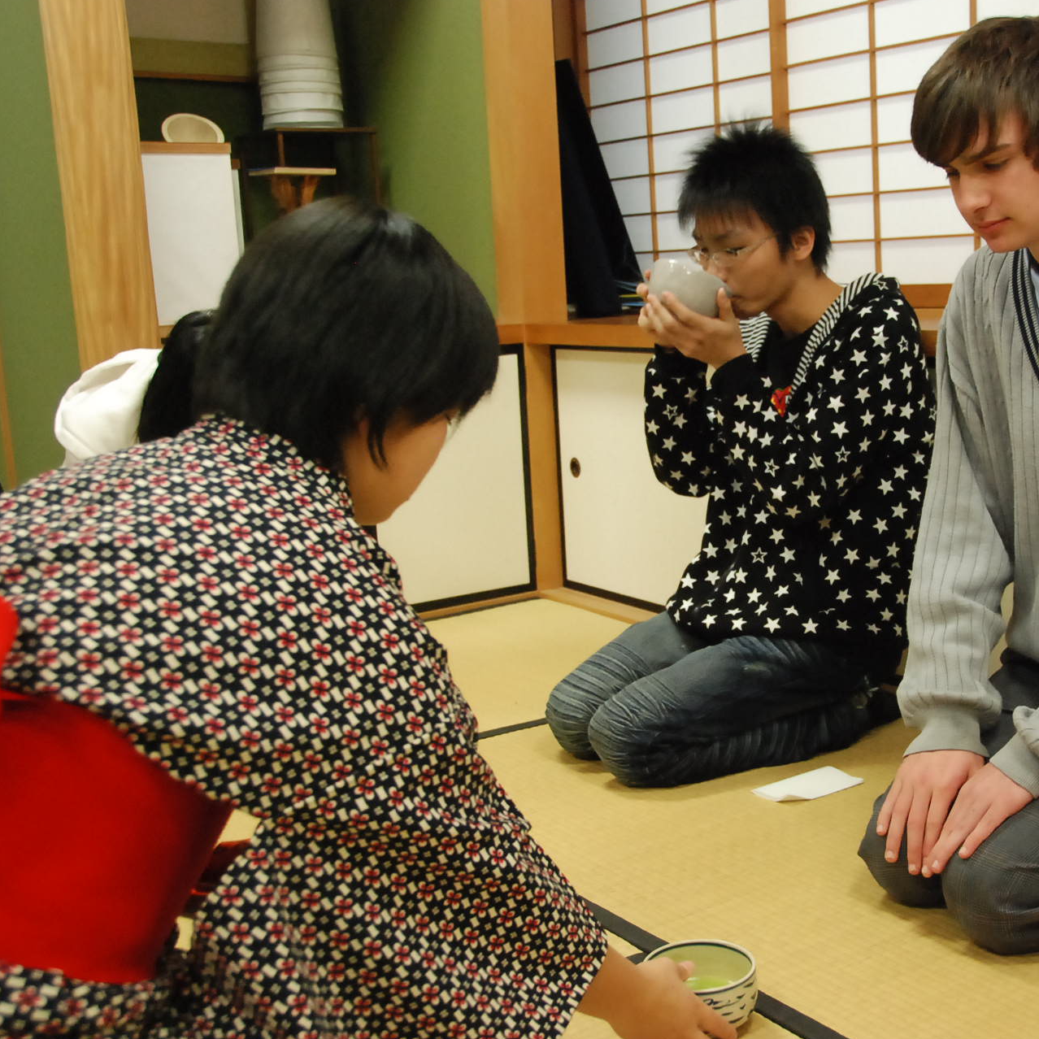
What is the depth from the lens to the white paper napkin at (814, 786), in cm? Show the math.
Opposite edges: (753, 791), (862, 779)
Actual size across the view ≈ 18.7 cm
Apparent size = sqrt((862 - 753)^2 + (791 - 779)^2) = 110 px
Focal length ≈ 1390 px
Distance from the camera = focal length * actual size / apparent size = 1390 * 18.7 / 110 = 236.3 cm
